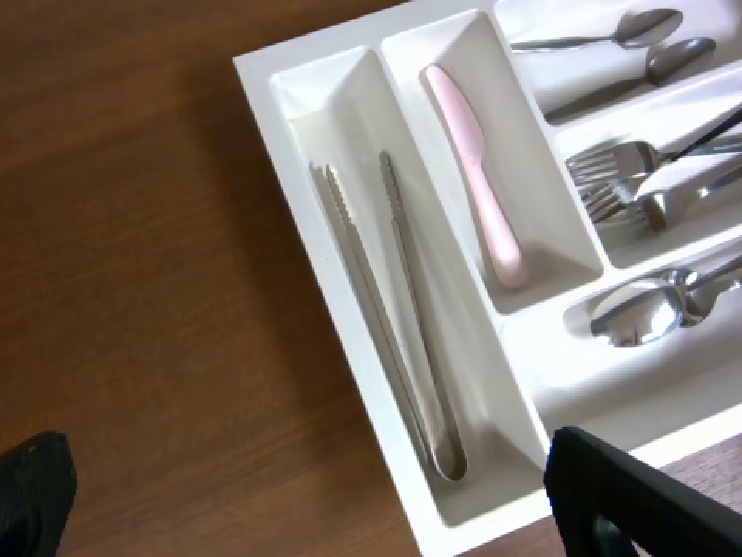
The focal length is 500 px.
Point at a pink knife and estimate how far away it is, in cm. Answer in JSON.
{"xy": [458, 113], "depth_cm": 37.2}
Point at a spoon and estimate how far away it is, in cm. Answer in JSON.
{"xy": [650, 25], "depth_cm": 38.2}
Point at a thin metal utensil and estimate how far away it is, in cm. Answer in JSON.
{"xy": [433, 420], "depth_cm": 34.1}
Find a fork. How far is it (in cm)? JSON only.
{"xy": [633, 160], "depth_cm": 36.4}
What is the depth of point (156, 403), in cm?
34.3
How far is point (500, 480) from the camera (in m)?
0.32
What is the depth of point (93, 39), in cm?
38.1
